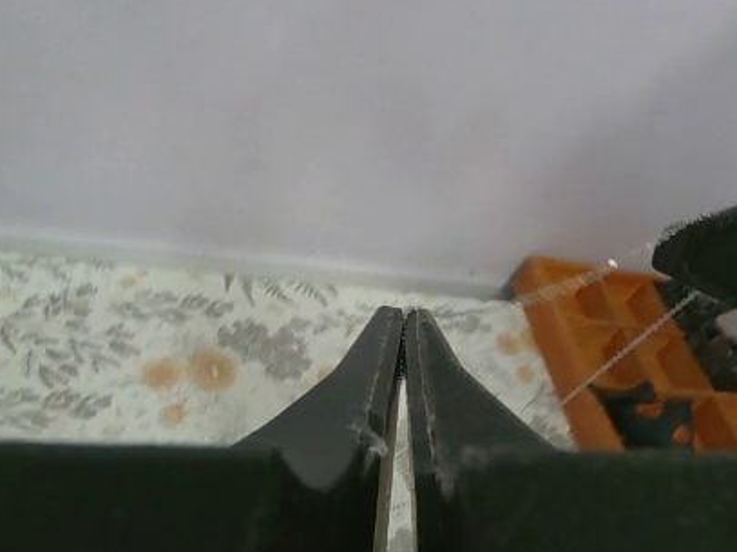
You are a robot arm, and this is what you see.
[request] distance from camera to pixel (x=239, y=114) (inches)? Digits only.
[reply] 23
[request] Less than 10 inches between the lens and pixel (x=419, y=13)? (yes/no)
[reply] no
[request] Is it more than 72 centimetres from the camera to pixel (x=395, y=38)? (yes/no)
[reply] no
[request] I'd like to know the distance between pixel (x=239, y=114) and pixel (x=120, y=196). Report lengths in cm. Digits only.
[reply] 13
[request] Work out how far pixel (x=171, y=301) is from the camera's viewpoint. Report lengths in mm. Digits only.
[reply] 626
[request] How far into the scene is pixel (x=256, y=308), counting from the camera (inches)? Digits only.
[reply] 26
